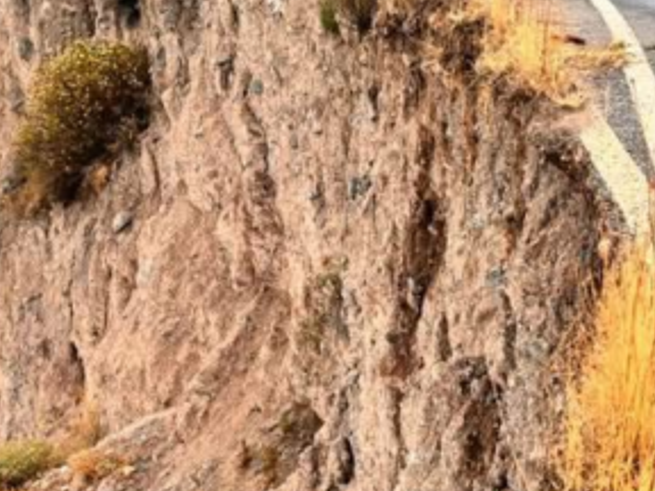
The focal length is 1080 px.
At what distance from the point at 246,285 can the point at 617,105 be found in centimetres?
609

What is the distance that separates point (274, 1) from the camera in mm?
10781

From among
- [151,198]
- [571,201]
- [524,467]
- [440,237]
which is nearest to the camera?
[524,467]

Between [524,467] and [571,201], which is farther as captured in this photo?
[571,201]

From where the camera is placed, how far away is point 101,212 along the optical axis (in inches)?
584

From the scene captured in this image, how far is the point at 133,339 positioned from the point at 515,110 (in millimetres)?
8253

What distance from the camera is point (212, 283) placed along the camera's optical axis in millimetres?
12286

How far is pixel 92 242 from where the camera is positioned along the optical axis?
1482cm

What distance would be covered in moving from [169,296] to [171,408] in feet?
4.98

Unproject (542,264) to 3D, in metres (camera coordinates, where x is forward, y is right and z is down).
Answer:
(4.41, 0.89, 0.08)

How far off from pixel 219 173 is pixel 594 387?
9.30 metres

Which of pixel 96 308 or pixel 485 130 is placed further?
pixel 96 308

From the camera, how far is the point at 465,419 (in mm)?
4294

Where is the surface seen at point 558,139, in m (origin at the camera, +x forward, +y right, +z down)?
(5.38, 1.17, -0.54)

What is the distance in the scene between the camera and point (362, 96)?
844cm

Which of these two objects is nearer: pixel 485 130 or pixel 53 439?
pixel 485 130

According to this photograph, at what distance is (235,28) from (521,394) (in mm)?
8887

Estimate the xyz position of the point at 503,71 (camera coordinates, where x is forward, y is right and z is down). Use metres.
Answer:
(6.18, 1.03, -1.01)

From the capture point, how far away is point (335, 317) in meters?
8.83

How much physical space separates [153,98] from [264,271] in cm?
396

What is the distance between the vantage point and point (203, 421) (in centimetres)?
1093

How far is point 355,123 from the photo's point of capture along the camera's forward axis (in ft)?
28.3

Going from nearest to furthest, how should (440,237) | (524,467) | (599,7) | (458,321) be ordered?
1. (524,467)
2. (458,321)
3. (440,237)
4. (599,7)
